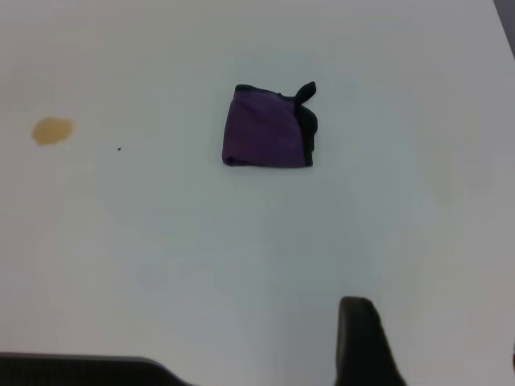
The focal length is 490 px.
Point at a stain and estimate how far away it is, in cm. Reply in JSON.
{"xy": [51, 130], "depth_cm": 61.9}
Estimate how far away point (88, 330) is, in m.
0.483
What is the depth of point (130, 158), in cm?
59.7
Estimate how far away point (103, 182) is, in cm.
57.8
